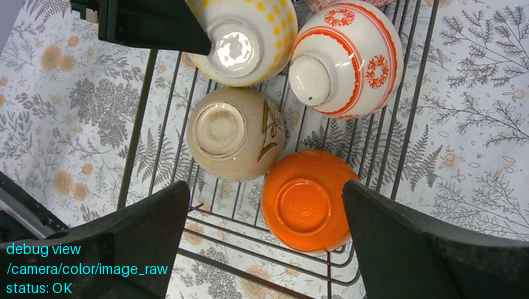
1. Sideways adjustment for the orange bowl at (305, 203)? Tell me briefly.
38mm right, more or less.
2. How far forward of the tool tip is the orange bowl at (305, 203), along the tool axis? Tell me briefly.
The orange bowl at (305, 203): 47mm.
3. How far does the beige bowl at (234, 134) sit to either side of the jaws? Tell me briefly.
From here, 33mm left.
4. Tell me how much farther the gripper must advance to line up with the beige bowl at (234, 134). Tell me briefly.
Approximately 108mm.
